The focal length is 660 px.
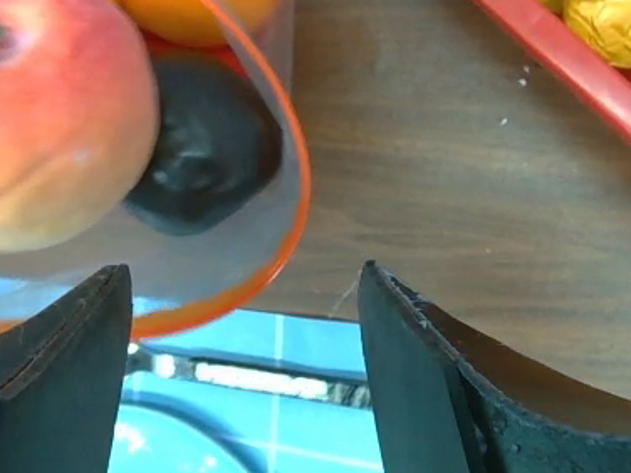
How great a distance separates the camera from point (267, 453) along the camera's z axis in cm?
35.4

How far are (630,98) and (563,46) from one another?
0.093ft

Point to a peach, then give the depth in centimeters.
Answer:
(9,103), 13.4 centimeters

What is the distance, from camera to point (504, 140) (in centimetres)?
31.9

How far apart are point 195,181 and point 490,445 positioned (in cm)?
13.9

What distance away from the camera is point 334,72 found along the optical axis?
0.338m

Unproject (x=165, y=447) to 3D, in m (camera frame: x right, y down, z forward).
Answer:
(-0.083, 0.116, 0.362)

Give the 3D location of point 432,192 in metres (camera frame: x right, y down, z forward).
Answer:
(0.056, -0.022, 0.329)

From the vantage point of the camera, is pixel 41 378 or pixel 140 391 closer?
pixel 41 378

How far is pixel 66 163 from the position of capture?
0.472ft

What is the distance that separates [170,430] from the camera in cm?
36.1

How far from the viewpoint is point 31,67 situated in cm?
13.6

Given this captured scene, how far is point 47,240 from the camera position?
6.32 inches

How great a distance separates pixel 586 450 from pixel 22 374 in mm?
65

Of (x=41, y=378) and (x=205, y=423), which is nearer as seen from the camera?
(x=41, y=378)

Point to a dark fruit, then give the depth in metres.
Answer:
[202, 170], 0.194 metres

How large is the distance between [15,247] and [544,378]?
4.88 inches

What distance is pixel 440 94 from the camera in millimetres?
325

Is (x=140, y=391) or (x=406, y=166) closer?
(x=406, y=166)
